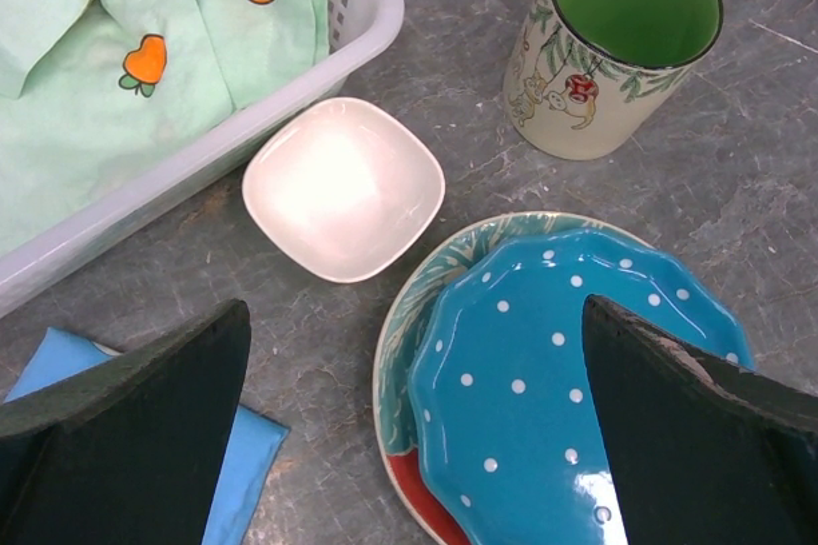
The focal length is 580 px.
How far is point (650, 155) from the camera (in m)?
0.414
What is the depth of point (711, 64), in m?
0.446
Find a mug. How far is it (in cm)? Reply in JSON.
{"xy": [622, 27], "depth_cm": 38.5}
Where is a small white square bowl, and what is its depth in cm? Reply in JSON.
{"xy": [342, 180], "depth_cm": 36.0}
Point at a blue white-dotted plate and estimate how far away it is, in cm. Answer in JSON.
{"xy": [512, 445], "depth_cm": 31.4}
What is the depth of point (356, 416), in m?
0.337
